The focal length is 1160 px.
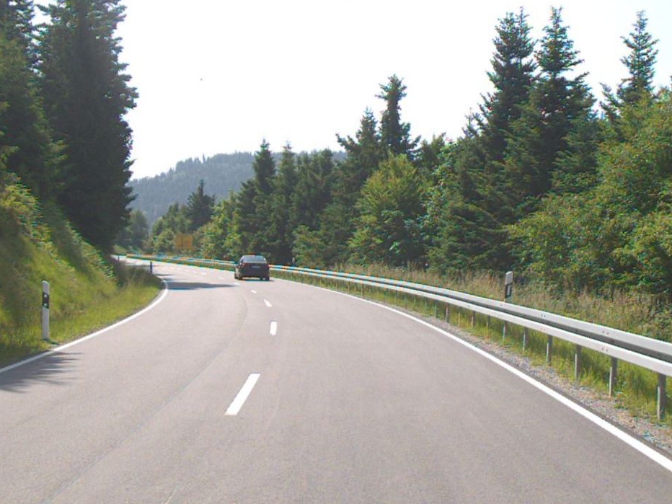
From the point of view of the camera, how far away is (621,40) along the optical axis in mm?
50423

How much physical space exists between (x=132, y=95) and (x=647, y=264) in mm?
43685

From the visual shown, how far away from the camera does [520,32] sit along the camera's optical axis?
194ft

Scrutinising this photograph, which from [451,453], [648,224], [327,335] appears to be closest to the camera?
[451,453]

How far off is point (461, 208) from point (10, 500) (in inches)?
1895

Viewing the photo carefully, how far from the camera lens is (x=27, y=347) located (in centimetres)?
2064

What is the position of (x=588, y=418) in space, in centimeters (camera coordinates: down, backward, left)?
(156, -1136, -248)

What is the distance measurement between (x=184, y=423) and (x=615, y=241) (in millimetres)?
28228

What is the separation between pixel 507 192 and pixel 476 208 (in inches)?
62.4

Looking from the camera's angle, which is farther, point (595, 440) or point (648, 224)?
point (648, 224)

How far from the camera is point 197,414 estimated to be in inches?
451

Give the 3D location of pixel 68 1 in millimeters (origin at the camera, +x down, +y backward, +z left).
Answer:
(-13543, -66725, 15108)

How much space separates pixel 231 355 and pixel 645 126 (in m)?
24.9

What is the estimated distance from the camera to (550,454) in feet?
30.3

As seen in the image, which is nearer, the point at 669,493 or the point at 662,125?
the point at 669,493

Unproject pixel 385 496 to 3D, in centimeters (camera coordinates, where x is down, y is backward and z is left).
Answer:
(152, -758, -32)

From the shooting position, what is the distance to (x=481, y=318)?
2530 cm

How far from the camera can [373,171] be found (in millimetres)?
77461

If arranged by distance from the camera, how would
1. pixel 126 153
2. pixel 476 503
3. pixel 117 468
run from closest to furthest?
pixel 476 503
pixel 117 468
pixel 126 153

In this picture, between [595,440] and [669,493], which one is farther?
[595,440]

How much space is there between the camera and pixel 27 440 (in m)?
9.96

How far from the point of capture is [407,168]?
7288 centimetres

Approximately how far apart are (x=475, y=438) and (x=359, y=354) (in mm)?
8786
